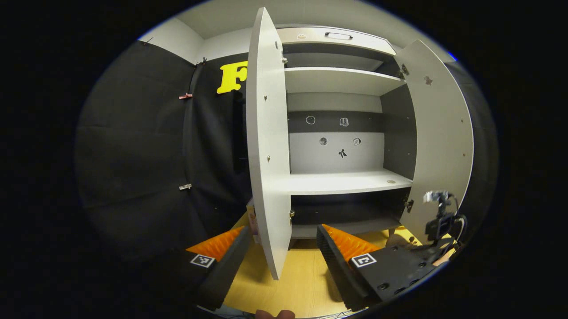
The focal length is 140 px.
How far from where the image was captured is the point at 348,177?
1.744 feet

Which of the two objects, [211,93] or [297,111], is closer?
[297,111]

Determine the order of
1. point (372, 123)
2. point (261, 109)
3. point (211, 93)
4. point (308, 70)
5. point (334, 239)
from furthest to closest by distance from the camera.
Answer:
point (211, 93) → point (372, 123) → point (308, 70) → point (261, 109) → point (334, 239)

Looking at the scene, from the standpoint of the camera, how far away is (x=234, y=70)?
82.0 centimetres

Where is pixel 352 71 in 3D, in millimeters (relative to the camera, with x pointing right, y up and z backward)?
(241, 362, -361)

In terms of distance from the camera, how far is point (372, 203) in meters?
0.61

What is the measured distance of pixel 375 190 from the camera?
0.39 meters

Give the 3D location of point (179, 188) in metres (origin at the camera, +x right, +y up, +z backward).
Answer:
(-0.700, -0.205, -0.743)

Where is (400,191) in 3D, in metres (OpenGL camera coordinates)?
(0.494, -0.145, -0.435)

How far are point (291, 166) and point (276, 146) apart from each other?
462 millimetres

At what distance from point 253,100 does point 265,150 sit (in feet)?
0.25

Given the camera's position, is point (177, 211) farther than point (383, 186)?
Yes

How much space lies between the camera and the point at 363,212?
0.54 metres

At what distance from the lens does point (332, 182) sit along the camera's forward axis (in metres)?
0.49

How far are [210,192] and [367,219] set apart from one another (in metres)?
1.00

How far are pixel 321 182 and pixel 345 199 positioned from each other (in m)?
0.30

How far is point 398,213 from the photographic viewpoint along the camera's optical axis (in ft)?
1.38

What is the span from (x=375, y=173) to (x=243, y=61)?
1.23 metres

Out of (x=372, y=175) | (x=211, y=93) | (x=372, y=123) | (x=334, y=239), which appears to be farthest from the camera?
(x=211, y=93)

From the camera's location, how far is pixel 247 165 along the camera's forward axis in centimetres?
94.4

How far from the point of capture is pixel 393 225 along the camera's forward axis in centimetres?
38.7

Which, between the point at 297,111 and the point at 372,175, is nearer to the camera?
the point at 372,175

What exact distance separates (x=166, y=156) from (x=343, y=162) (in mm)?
1036
